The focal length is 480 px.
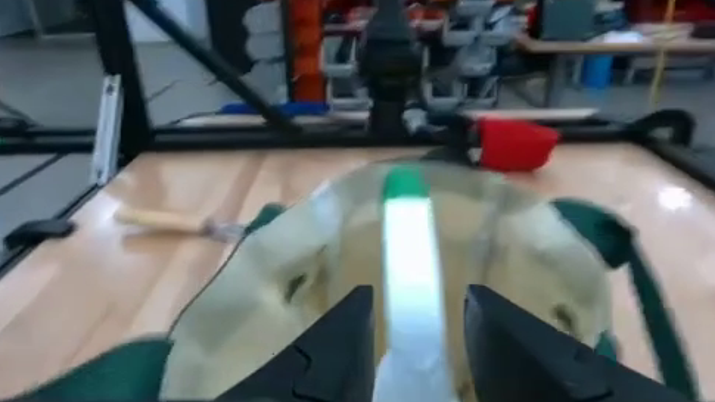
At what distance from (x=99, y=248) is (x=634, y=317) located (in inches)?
18.54

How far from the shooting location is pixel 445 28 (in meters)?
2.077

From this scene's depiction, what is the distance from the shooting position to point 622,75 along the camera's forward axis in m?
4.120

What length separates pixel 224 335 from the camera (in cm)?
16.6

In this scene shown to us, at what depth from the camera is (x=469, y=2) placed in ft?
6.649

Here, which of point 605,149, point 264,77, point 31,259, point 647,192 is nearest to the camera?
point 31,259

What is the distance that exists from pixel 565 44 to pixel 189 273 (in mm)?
2011

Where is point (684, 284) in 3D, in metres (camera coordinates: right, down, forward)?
(0.270, 0.069, 0.381)

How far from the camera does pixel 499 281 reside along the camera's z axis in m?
0.213

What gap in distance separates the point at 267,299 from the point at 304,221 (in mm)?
42

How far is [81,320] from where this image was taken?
363mm

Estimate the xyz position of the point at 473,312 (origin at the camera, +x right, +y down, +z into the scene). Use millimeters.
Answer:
(23, 22, 94)

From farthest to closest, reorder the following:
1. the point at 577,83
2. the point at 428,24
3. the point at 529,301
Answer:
the point at 577,83 → the point at 428,24 → the point at 529,301

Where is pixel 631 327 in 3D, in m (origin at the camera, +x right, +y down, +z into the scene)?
(0.200, 0.092, 0.337)

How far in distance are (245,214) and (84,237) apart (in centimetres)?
15.8

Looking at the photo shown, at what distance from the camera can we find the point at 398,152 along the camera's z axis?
670mm

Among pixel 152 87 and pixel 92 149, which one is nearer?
pixel 92 149

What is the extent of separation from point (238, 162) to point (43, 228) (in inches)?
9.68

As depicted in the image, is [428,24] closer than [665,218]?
No

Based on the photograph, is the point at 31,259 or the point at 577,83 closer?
the point at 31,259

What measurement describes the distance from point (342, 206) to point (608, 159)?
0.535 meters

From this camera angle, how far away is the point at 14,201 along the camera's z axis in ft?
8.367

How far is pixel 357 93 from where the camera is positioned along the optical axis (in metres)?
2.263
